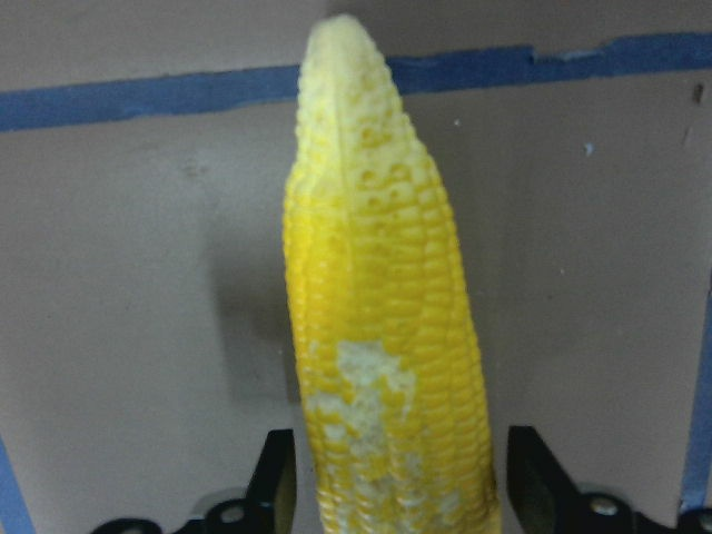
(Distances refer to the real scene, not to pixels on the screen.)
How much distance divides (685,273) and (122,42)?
0.176 metres

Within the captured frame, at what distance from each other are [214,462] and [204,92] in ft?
0.386

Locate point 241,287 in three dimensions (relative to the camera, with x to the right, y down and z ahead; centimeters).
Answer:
(-3.5, 0.6, 15.4)

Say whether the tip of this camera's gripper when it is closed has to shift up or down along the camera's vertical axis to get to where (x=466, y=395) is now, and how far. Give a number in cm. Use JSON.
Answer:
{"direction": "up", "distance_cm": 2.7}

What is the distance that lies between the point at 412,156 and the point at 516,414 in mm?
104

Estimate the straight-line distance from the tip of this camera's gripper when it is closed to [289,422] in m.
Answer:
0.037

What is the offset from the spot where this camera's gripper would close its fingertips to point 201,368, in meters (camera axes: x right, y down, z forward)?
(-0.062, -0.026, 0.002)

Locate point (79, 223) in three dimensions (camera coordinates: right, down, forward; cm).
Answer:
(-7.9, -1.3, 14.5)

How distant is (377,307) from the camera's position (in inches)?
4.53

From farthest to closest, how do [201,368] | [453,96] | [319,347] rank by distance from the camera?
[201,368] > [453,96] > [319,347]

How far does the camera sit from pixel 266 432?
0.560ft

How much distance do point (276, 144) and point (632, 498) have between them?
178mm

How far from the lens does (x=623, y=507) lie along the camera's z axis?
10.6 centimetres

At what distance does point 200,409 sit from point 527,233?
4.59 inches

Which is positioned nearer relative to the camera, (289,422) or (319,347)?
(319,347)

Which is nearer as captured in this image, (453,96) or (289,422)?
(453,96)

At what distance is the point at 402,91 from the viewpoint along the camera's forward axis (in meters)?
0.139

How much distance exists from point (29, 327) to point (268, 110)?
9.7 cm

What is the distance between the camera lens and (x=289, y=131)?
0.463 feet

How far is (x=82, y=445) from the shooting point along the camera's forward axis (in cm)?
16.8

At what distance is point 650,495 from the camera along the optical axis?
7.47 inches

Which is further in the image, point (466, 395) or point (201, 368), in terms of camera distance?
point (201, 368)

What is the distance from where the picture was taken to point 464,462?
0.418ft

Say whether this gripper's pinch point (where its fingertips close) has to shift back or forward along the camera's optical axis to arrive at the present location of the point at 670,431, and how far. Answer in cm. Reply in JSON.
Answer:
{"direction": "forward", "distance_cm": 2.1}

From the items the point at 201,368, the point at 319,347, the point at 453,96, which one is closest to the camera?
the point at 319,347

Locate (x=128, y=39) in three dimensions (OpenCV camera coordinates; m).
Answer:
(-0.059, -0.059, 0.131)

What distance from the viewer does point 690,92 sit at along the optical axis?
0.144m
